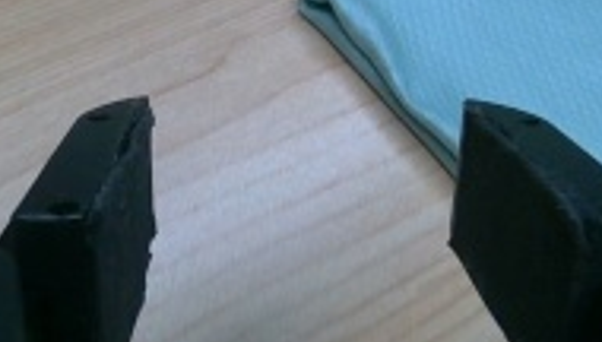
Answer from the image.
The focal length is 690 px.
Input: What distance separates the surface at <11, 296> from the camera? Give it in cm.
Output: around 6.3 centimetres
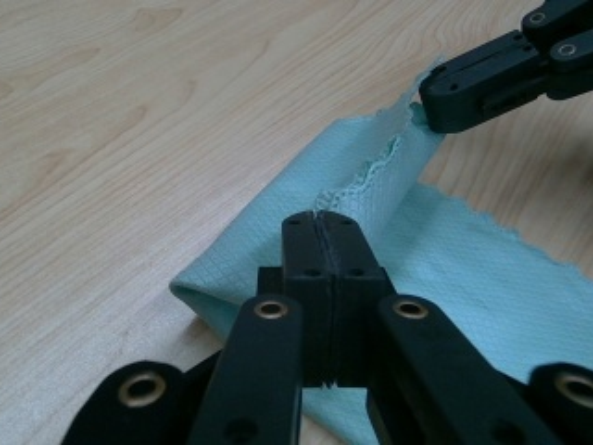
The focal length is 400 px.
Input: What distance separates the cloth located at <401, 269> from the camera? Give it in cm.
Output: around 17.2 centimetres
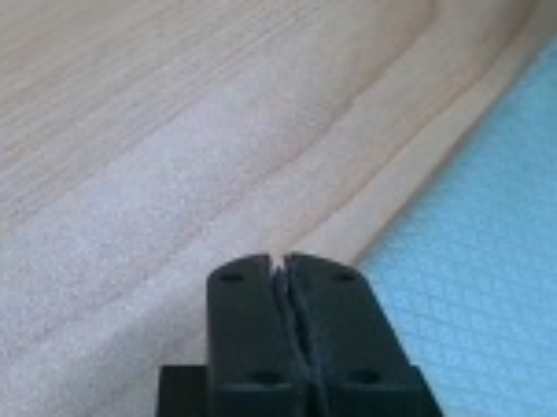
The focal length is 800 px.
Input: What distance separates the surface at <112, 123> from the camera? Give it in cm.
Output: around 13.4 centimetres
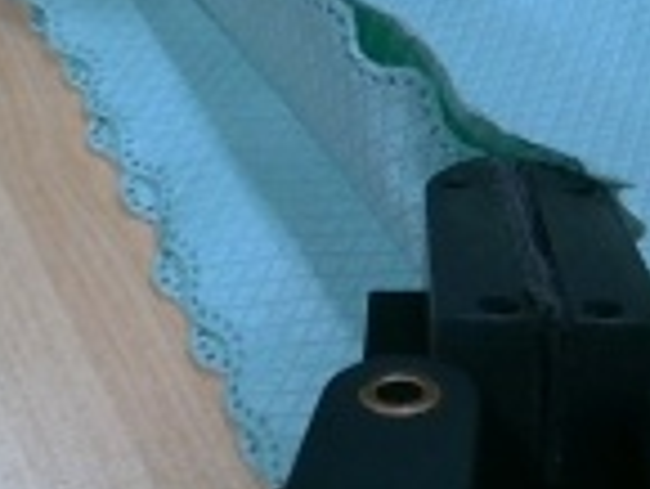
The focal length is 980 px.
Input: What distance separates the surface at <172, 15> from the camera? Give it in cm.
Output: around 16.3 centimetres
